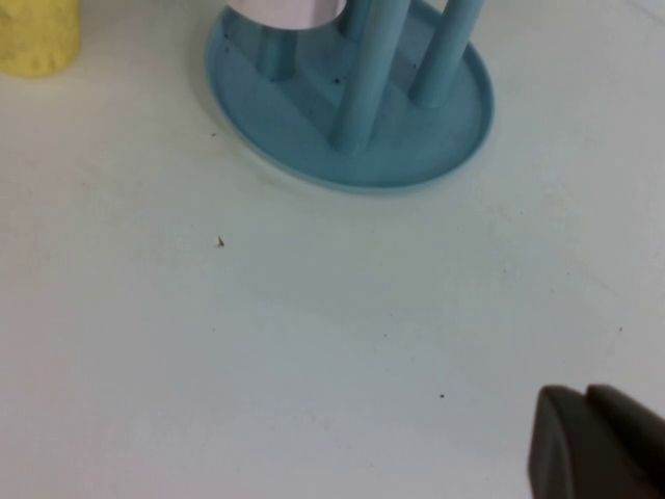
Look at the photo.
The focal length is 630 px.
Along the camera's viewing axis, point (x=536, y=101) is 45 cm out.
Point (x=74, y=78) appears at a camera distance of 38 cm.
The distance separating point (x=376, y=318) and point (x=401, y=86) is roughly 17 cm.
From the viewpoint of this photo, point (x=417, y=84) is 41 cm away.
